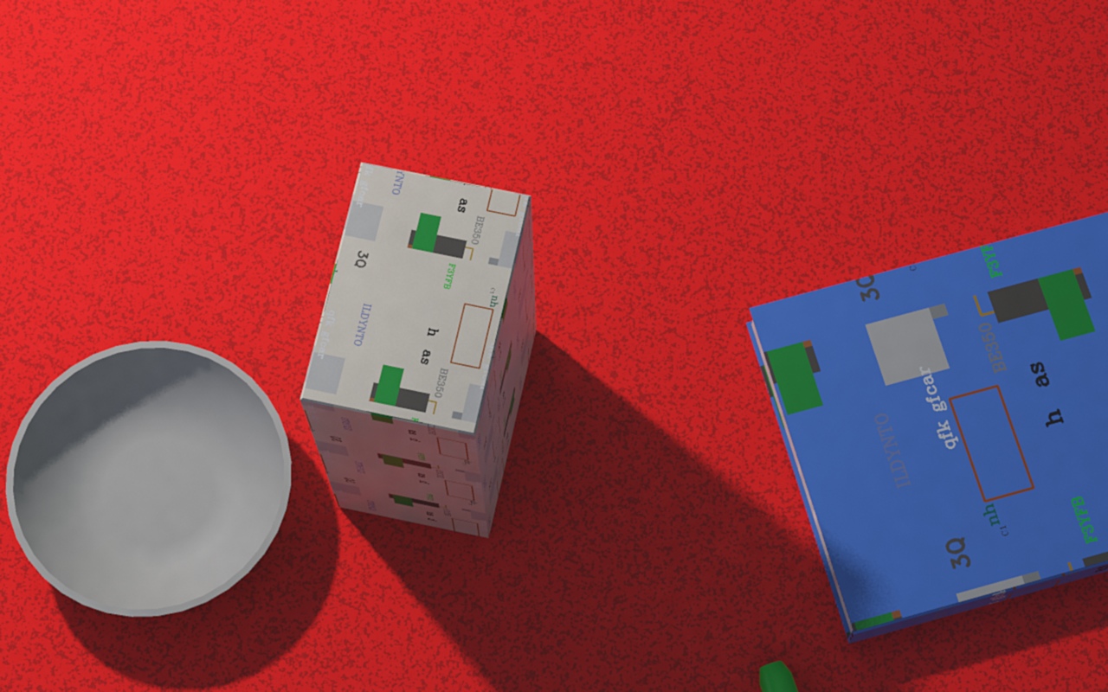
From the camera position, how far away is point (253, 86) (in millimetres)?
1117

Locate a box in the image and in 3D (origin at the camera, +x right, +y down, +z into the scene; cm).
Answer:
[423,349], at (-4.8, 0.1, 90.9)

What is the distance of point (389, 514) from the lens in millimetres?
1047

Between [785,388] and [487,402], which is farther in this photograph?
[785,388]

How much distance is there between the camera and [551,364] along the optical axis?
3.525 ft

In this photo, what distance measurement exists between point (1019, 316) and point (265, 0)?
1.223 ft

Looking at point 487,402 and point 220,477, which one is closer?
point 487,402

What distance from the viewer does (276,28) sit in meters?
1.126

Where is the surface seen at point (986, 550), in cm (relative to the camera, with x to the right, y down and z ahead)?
(18.1, 8.6, 102.6)

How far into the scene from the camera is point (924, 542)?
1027 mm

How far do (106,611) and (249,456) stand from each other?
92 millimetres

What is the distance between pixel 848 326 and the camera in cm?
105.7

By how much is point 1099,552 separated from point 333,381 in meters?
0.341

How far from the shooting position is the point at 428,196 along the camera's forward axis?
927mm

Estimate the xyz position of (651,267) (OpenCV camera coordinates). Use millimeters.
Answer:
(43, -35, 1088)

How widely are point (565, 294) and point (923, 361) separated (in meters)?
0.160

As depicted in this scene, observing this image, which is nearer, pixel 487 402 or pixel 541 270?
pixel 487 402

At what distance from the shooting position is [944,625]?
1037mm
